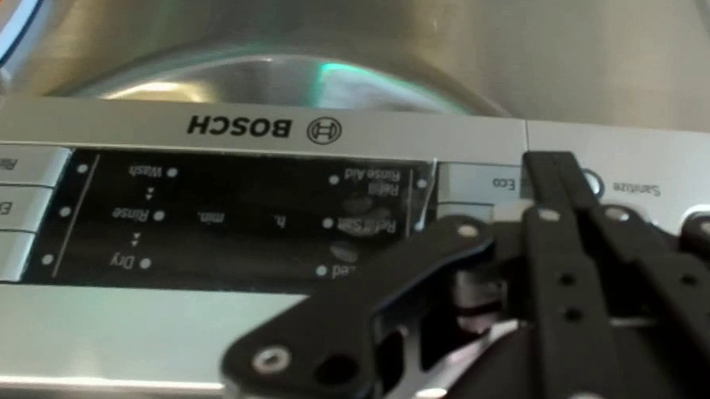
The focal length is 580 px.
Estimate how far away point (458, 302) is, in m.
0.122
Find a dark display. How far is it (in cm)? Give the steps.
Position in the image: (200, 222)
Edges: (226, 290), (231, 155)
Size in the image = sqrt((231 - 226)**2 + (290 - 155)**2) = 135 px
Real size ~ 4.4 cm
Depth = focal length * real size / size in the image = 580 * 4.4 / 135 = 18.9 cm
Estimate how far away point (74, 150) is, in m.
0.190
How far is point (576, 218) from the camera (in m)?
0.135
